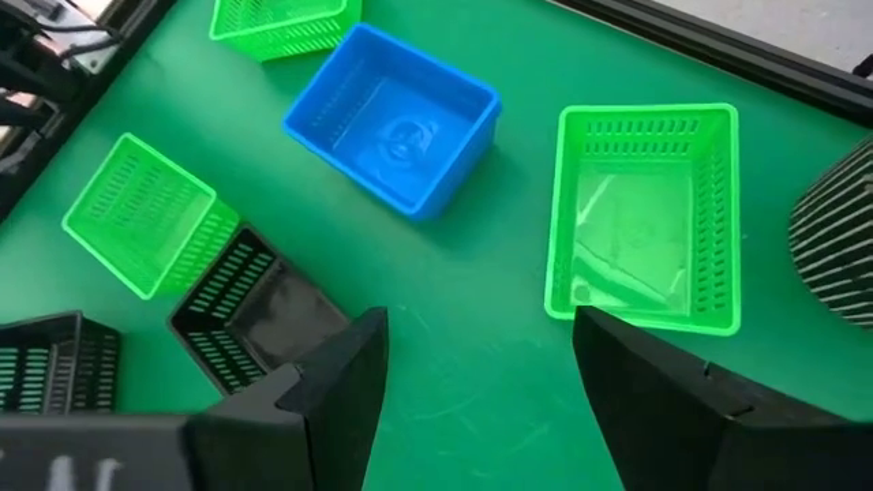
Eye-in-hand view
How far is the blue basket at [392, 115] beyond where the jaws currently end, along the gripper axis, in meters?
Approximately 0.333 m.
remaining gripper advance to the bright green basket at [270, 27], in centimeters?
Approximately 37.4 cm.
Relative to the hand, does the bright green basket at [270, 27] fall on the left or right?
Left.
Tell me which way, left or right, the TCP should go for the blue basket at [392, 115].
Left.
